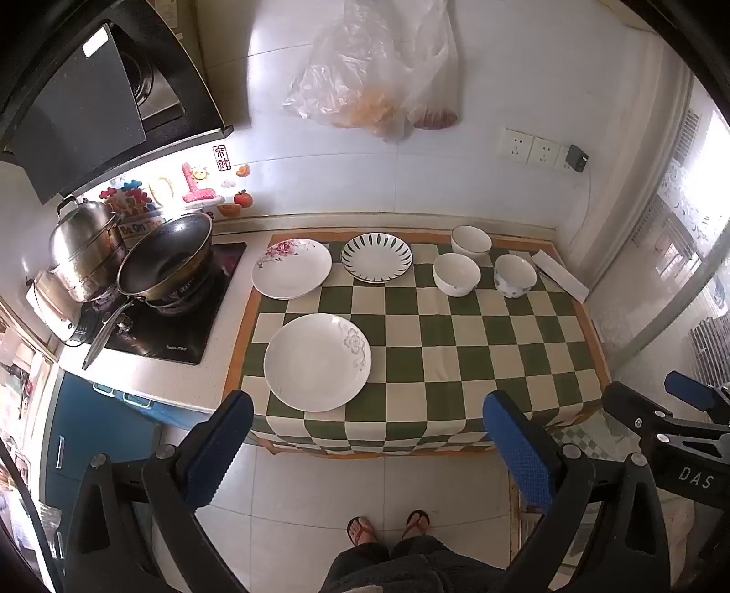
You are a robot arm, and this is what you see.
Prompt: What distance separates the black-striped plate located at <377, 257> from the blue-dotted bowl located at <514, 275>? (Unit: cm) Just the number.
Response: 38.5

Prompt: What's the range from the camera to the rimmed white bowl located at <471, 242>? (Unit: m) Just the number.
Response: 0.747

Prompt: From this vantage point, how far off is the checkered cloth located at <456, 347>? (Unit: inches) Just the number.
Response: 23.7

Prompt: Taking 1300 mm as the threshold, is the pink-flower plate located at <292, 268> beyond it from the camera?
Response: no

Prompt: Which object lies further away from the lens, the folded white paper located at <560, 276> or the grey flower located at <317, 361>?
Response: folded white paper

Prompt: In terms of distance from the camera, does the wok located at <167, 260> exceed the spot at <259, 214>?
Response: no

